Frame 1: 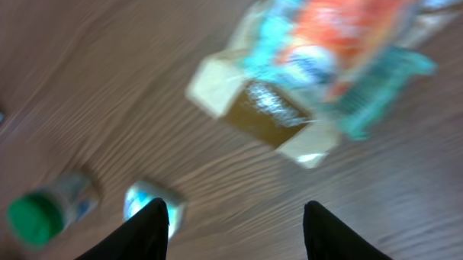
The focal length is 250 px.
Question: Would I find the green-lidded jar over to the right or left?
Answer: left

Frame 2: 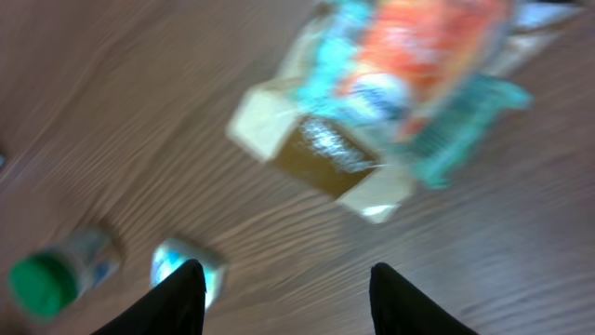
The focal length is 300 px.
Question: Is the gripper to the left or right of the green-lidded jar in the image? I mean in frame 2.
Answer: right

